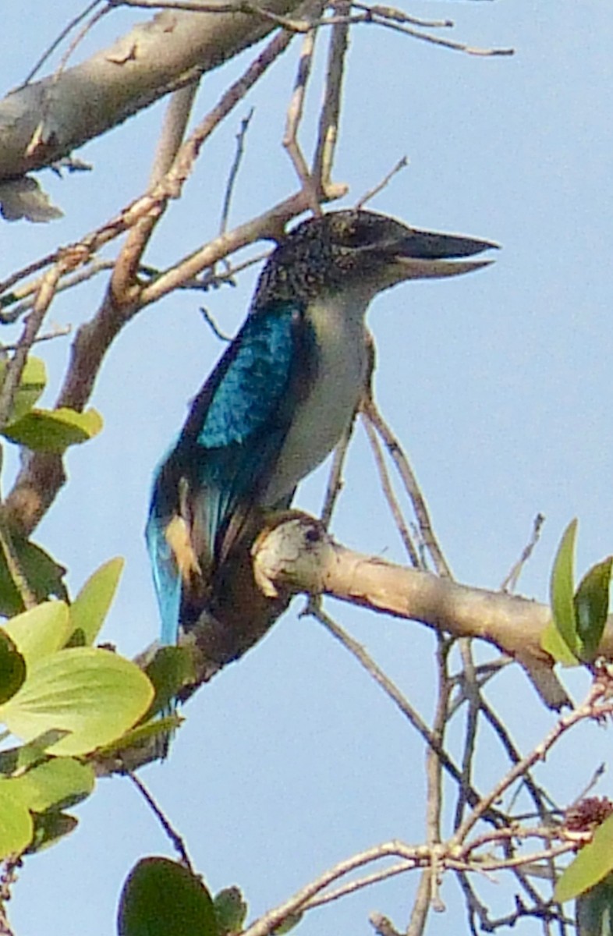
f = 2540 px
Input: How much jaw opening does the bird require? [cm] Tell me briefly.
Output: Somewhere near 6.4 centimeters.
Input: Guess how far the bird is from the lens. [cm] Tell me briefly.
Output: The camera is 113.7 centimeters from the bird.
